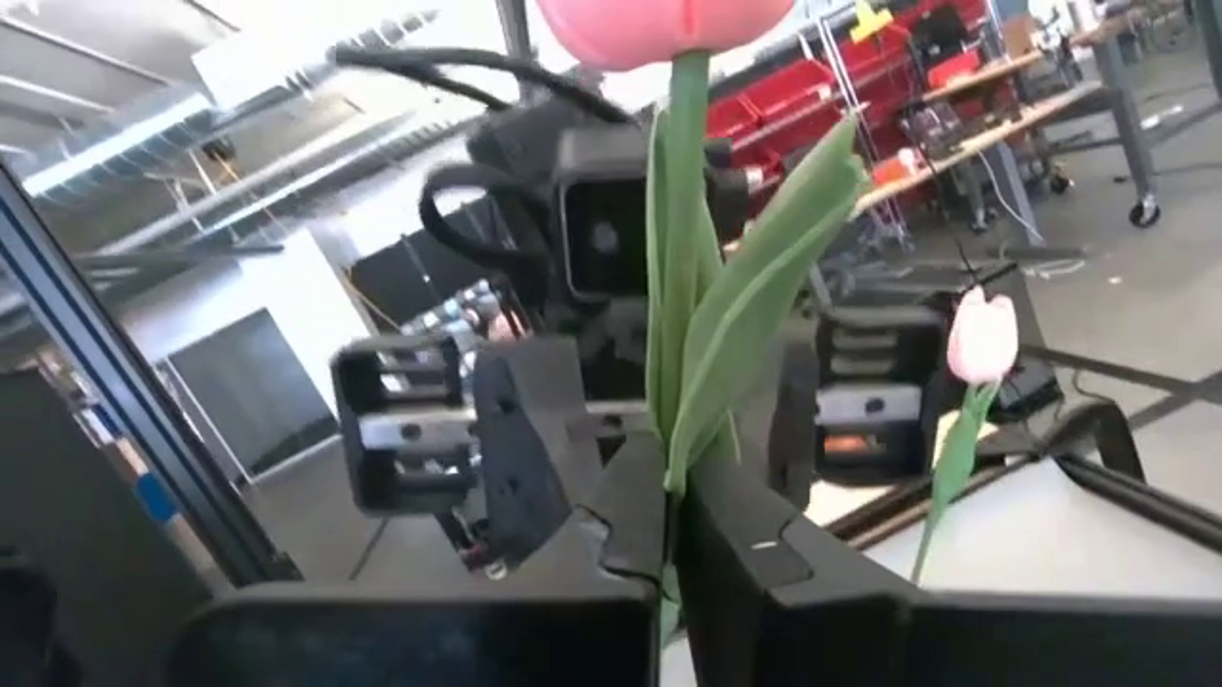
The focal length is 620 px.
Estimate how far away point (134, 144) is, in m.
3.42
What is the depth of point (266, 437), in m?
4.45
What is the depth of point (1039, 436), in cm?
63.9
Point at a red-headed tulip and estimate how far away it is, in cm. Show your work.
Position in the image: (982, 350)
Endpoints: (973, 384), (995, 297)
Apparent span = sqrt((995 - 973)^2 + (384 - 297)^2) = 90 px
Physical span: about 4.6 cm
Depth = focal length * physical span / apparent span = 620 * 4.6 / 90 = 31.7 cm
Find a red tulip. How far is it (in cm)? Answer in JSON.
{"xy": [621, 35], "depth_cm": 9.3}
